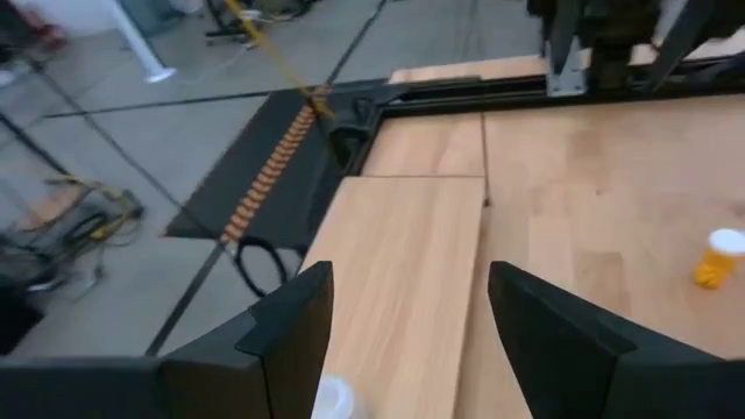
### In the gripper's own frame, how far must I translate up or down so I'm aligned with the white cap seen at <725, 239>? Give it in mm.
74 down

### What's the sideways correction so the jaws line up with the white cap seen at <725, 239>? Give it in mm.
289 to the right

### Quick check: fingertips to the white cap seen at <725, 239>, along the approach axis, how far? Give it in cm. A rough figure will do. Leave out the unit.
20

